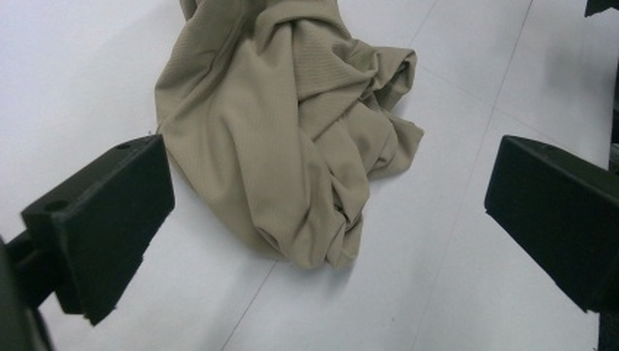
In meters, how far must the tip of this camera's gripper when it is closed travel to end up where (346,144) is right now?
0.073

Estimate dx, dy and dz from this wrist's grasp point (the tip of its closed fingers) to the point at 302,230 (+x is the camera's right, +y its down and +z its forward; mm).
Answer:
(-8, 33, 55)

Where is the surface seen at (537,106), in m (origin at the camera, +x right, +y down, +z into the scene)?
(0.211, -0.064, 0.291)

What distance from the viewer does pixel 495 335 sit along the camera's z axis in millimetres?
192

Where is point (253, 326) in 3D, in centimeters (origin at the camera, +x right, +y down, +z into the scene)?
(-3.1, 8.2, 17.2)

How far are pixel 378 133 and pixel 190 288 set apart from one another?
0.142m

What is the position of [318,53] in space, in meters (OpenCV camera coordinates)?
(0.005, -0.067, 0.174)

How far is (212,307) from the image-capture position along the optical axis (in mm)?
172

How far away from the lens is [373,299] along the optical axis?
18.9 cm

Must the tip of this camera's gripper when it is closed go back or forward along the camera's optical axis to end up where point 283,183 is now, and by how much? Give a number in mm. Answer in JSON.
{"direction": "forward", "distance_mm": 49}

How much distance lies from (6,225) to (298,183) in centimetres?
16.3

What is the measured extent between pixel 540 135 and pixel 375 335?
0.228m

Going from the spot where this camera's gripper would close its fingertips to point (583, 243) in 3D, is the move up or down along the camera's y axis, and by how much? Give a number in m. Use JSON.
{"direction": "down", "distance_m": 0.018}

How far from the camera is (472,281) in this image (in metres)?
0.205

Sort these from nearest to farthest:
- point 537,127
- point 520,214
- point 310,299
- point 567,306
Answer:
point 520,214, point 310,299, point 567,306, point 537,127

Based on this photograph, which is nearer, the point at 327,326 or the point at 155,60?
the point at 327,326

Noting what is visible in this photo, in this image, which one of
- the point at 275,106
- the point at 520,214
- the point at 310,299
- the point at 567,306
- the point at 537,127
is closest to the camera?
the point at 520,214

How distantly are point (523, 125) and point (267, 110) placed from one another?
24.0cm

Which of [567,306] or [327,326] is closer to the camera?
[327,326]

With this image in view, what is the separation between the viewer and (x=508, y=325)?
197mm

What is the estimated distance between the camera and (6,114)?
0.200m

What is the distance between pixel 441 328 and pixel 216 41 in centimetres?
21.2

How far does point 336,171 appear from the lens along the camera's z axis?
17.3cm

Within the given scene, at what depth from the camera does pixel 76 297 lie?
0.057m

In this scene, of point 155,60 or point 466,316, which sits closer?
point 466,316

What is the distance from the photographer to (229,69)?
18.3 centimetres

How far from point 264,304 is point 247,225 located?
0.152ft
